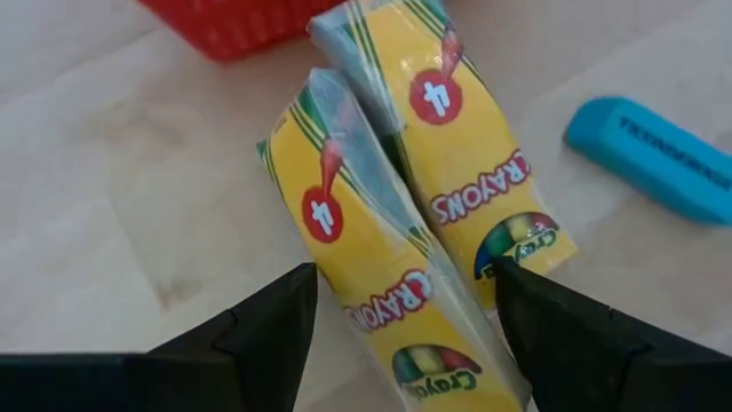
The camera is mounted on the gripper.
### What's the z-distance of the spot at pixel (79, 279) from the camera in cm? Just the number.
11

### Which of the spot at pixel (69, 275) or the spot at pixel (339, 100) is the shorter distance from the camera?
spot at pixel (339, 100)

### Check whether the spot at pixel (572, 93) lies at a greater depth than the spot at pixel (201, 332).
yes

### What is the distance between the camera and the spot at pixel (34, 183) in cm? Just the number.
12

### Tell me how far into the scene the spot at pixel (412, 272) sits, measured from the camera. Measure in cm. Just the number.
8

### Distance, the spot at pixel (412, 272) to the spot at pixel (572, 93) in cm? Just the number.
8

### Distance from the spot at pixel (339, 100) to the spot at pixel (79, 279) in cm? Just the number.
10

